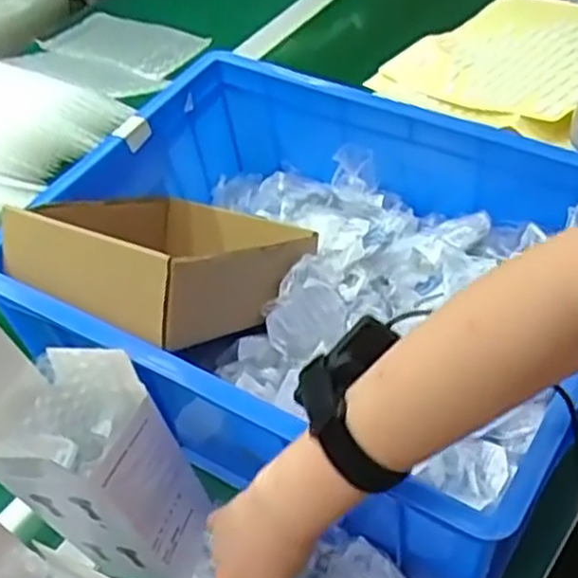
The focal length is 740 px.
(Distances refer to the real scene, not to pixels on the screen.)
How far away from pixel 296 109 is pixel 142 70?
378mm

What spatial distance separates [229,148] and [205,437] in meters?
0.35

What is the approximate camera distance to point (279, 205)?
0.75 metres

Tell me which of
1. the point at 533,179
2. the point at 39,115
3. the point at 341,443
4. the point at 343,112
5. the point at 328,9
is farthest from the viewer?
the point at 328,9

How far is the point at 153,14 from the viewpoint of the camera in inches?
62.13

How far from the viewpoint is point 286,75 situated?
73.3 centimetres

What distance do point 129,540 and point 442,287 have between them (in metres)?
0.31

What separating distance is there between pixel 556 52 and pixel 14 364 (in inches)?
24.48

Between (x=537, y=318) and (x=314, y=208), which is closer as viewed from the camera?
(x=537, y=318)

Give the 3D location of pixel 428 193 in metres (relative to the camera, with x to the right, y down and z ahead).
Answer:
(0.135, -0.091, 0.720)

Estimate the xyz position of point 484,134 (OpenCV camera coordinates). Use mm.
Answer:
(168, -132, 643)

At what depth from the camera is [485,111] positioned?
2.528 ft

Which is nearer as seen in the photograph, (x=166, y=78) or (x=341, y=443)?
(x=341, y=443)

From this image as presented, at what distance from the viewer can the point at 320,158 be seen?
2.538 ft

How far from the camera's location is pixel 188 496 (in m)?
0.55

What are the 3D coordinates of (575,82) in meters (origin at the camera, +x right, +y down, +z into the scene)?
(0.290, -0.208, 0.757)

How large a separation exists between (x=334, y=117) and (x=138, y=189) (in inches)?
7.83

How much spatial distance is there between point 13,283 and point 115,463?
0.611 ft

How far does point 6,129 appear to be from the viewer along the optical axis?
2.822ft

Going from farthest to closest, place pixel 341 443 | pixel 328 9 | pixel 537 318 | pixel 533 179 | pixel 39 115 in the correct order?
pixel 328 9 > pixel 39 115 > pixel 533 179 > pixel 341 443 > pixel 537 318

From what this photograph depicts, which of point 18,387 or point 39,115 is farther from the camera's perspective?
point 39,115

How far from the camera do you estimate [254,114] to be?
2.600 ft

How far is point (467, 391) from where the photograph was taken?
34.5cm
